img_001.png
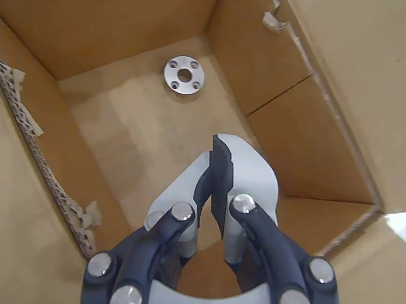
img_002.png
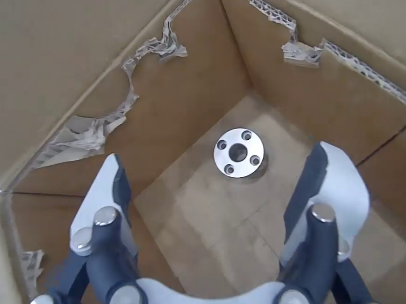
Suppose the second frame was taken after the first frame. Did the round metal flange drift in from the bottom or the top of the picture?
the top
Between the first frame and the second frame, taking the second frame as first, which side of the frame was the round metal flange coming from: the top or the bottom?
the bottom
